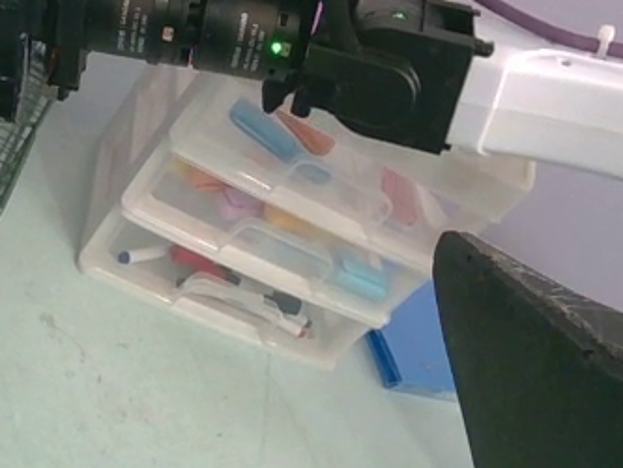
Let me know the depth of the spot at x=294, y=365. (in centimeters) 65.7 cm.
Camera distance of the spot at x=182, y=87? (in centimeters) 52.6 cm.
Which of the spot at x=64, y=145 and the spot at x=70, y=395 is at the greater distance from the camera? The spot at x=64, y=145.
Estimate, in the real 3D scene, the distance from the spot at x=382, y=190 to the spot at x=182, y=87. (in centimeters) 15.0 cm.
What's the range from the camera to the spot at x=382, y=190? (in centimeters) 54.7 cm.
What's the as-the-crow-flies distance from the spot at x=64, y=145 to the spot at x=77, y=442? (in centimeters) 27.1 cm.
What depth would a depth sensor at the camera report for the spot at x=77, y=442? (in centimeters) 48.4 cm.
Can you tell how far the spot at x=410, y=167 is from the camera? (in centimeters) 53.1 cm.
